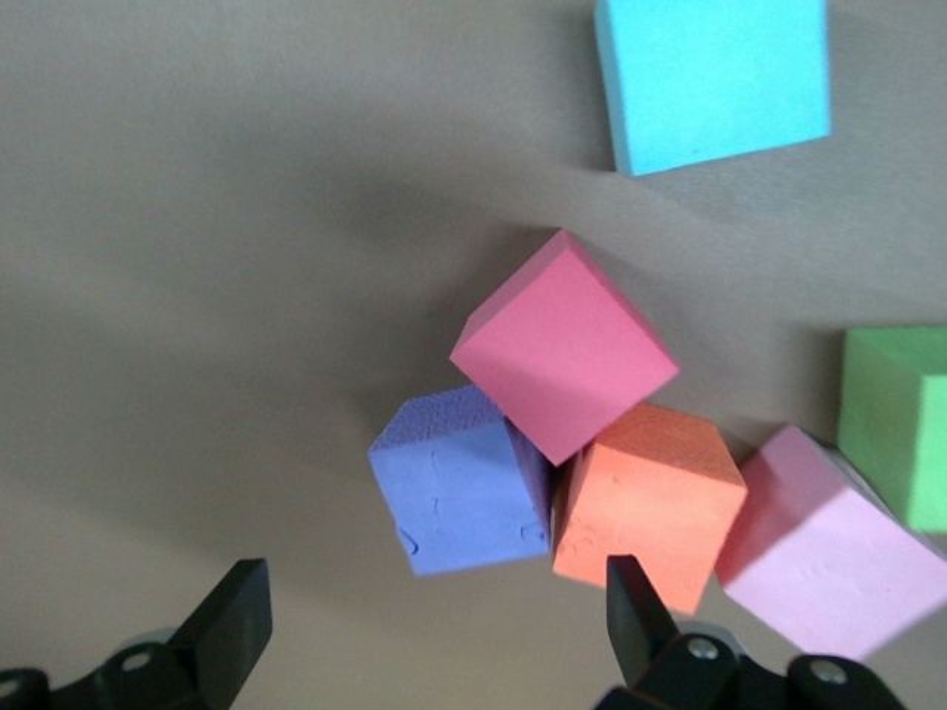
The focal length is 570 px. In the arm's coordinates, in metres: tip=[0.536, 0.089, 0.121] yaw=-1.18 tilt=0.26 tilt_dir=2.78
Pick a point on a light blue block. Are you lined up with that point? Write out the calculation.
Light blue block: at (712, 80)
Going straight down, the gripper lands at: (475, 466)
Offset right in the picture ≈ 0.074 m
Offset up in the picture ≈ 0.134 m
Picture right, in the arm's axes = (cos(yaw), sin(yaw)) = (cos(-1.18), sin(-1.18)) = (0.381, -0.925)
Picture up, in the arm's axes = (-sin(yaw), cos(yaw)) = (0.925, 0.381)
Move = offset right × picture right + offset up × picture up = 0.074 × (0.381, -0.925) + 0.134 × (0.925, 0.381) = (0.152, -0.017) m
Goal = tip + move = (0.536, 0.089) + (0.152, -0.017) = (0.688, 0.072) m
Length of the move = √(0.152² + (-0.017)²) = 0.153 m
Lined up (within 0.02 m)? 0.153 ≥ 0.02, so no
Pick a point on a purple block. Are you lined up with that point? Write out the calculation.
Purple block: at (462, 479)
Going straight down, the gripper lands at: (475, 466)
Offset right in the picture ≈ -0.005 m
Offset up in the picture ≈ -0.007 m
Picture right, in the arm's axes = (cos(yaw), sin(yaw)) = (cos(-1.18), sin(-1.18)) = (0.381, -0.925)
Picture up, in the arm's axes = (-sin(yaw), cos(yaw)) = (0.925, 0.381)
Move = offset right × picture right + offset up × picture up = -0.005 × (0.381, -0.925) + (-0.007) × (0.925, 0.381) = (-0.008, 0.002) m
Goal = tip + move = (0.536, 0.089) + (-0.008, 0.002) = (0.528, 0.091) m
Length of the move = √((-0.008)² + 0.002²) = 0.008 m
Lined up (within 0.02 m)? 0.008 < 0.02, so yes
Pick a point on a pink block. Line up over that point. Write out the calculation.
Pink block: at (817, 561)
Going straight down, the gripper lands at: (475, 466)
Offset right in the picture ≈ 0.129 m
Offset up in the picture ≈ -0.031 m
Picture right, in the arm's axes = (cos(yaw), sin(yaw)) = (cos(-1.18), sin(-1.18)) = (0.381, -0.925)
Picture up, in the arm's axes = (-sin(yaw), cos(yaw)) = (0.925, 0.381)
Move = offset right × picture right + offset up × picture up = 0.129 × (0.381, -0.925) + (-0.031) × (0.925, 0.381) = (0.020, -0.131) m
Goal = tip + move = (0.536, 0.089) + (0.020, -0.131) = (0.556, -0.042) m
Length of the move = √(0.020² + (-0.131)²) = 0.133 m
Lined up already (within 0.02 m)? 0.133 ≥ 0.02, so no
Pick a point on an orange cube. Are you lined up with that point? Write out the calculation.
Orange cube: at (653, 491)
Going straight down, the gripper lands at: (475, 466)
Offset right in the picture ≈ 0.067 m
Offset up in the picture ≈ -0.006 m
Picture right, in the arm's axes = (cos(yaw), sin(yaw)) = (cos(-1.18), sin(-1.18)) = (0.381, -0.925)
Picture up, in the arm's axes = (-sin(yaw), cos(yaw)) = (0.925, 0.381)
Move = offset right × picture right + offset up × picture up = 0.067 × (0.381, -0.925) + (-0.006) × (0.925, 0.381) = (0.020, -0.064) m
Goal = tip + move = (0.536, 0.089) + (0.020, -0.064) = (0.556, 0.025) m
Length of the move = √(0.020² + (-0.064)²) = 0.067 m
Lined up (within 0.02 m)? 0.067 ≥ 0.02, so no
